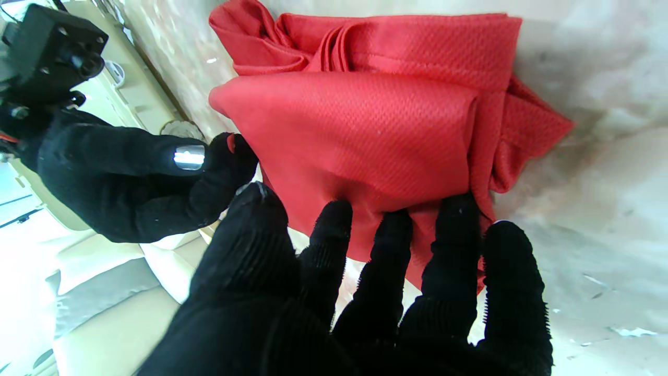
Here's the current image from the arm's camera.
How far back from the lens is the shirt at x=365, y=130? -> The depth is 11.3 cm.
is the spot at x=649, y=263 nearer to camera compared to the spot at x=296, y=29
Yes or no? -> yes
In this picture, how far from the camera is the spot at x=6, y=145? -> The camera is 17.3 cm from the spot at x=6, y=145.
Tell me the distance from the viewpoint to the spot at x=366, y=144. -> 11.7 cm or so.
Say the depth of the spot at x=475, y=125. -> It's 10.1 cm away.
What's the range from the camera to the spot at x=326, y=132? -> It's about 12.7 cm away.
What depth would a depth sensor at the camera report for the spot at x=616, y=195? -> Estimated at 9.8 cm.
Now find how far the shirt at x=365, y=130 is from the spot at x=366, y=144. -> About 0.7 cm.
